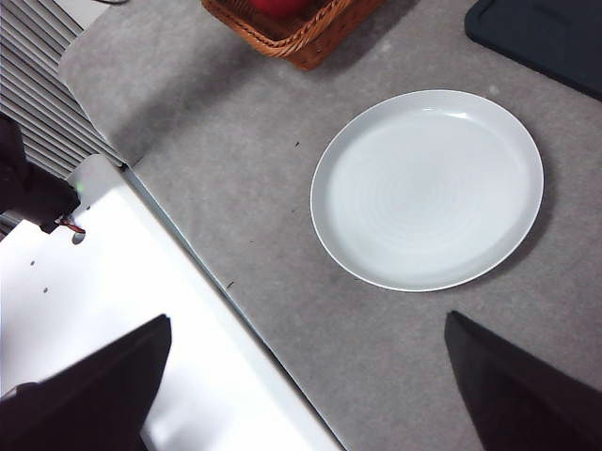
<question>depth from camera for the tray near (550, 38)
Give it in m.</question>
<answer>About 0.371 m.</answer>
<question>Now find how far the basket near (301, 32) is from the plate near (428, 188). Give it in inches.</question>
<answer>About 7.6 in.</answer>
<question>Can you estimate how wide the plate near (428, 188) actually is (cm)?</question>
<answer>About 18.5 cm.</answer>
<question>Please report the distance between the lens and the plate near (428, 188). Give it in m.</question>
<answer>About 0.361 m.</answer>
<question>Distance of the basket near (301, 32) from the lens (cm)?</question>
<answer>About 40.7 cm.</answer>
